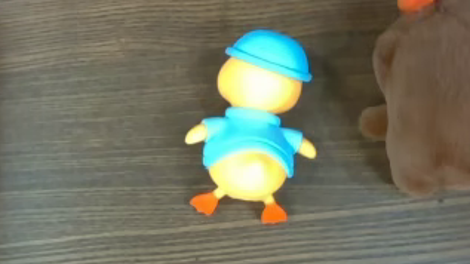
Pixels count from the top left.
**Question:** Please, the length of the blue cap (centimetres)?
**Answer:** 4.3 cm

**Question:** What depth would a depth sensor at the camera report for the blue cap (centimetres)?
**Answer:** 27.9 cm

